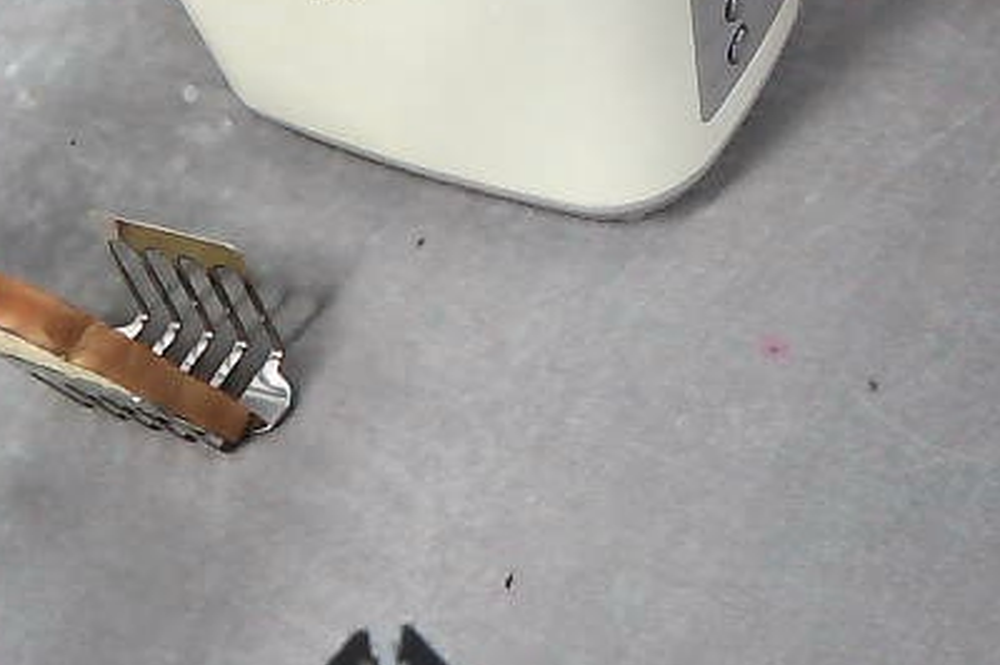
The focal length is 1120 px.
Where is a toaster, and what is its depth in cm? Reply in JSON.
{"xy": [551, 26], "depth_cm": 36.9}
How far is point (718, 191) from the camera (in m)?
0.46
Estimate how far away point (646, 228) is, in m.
0.46
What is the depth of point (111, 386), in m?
0.41
